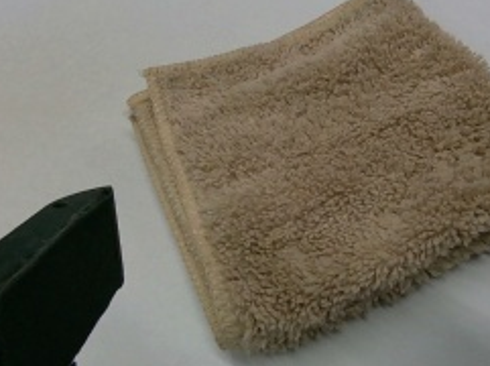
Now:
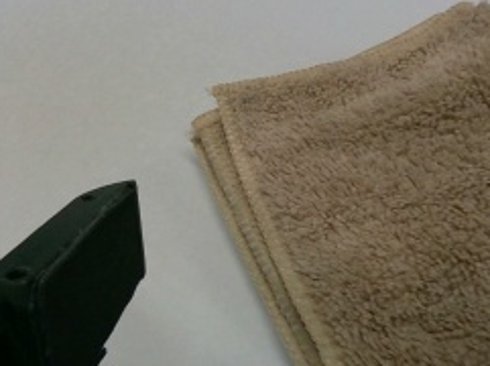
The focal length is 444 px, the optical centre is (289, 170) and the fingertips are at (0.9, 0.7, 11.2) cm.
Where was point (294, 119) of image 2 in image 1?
[214, 93]
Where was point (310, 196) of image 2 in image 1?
[217, 151]
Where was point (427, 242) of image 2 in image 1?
[309, 180]
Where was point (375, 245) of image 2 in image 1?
[266, 185]
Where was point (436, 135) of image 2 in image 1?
[332, 97]
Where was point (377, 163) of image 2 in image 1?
[277, 122]
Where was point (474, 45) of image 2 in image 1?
[372, 22]
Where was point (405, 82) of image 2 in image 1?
[311, 56]
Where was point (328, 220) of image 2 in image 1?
[231, 170]
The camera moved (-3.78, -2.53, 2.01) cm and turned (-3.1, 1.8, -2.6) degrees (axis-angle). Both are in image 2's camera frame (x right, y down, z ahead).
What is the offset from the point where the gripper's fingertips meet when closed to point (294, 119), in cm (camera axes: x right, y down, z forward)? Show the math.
Same point in image 1: (214, 93)
Lens distortion: small
With the camera's turn undone = (214, 93) rotated by (3.1, -1.8, 2.6) degrees = (203, 64)
Disparity in x = 203 − 294 = -91 px
Pixels from centre = 203 − 289 = -86 px
Depth = (focal length × move right − pixels from centre × move ahead) / disparity = (444 × (-3.78) − (-86) × 2.01) / (-91) = (-1678.32 − (-172.86)) / (-91) = -1505.46 / (-91) = 16.5 cm
Right of the camera = (x − centre x) × depth / focal length = (294 − 289) × 16.5 / 444 = 0.2 cm
Down from the camera = (y − centre y) × depth / focal length = (119 − 170) × 16.5 / 444 = -1.9 cm
Offset = (right, down, depth) − fingertips = (0.2, -1.9, 16.5) − (0.9, 0.7, 11.2) = (-0.7, -2.6, 5.3) cm
Is that point where the fingertips would close? no
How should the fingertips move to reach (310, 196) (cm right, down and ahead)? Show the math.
Same point in image 1: (217, 151)
Lens distortion: small
With the camera's turn undone = (217, 151) rotated by (3.1, -1.8, 2.6) degrees = (204, 123)
Disparity in x = 204 − 310 = -106 px
Pixels from centre = 204 − 289 = -85 px
Depth = (focal length × move right − pixels from centre × move ahead) / disparity = (444 × (-3.78) − (-85) × 2.01) / (-106) = (-1678.32 − (-170.85)) / (-106) = -1507.47 / (-106) = 14.2 cm
Right of the camera = (x − centre x) × depth / focal length = (310 − 289) × 14.2 / 444 = 0.7 cm
Down from the camera = (y − centre y) × depth / focal length = (196 − 170) × 14.2 / 444 = 0.8 cm
Offset = (right, down, depth) − fingertips = (0.7, 0.8, 14.2) − (0.9, 0.7, 11.2) = (-0.2, 0.1, 3.0) cm
Is that point where the fingertips would close? no
